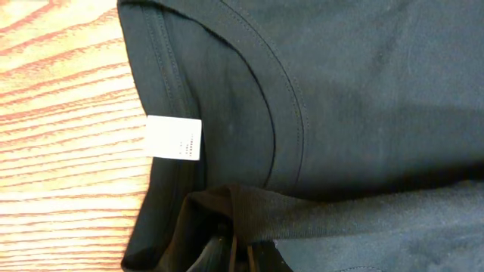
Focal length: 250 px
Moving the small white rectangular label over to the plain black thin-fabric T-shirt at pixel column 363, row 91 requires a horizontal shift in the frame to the right.
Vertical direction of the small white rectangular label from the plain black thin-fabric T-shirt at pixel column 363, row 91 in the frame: down
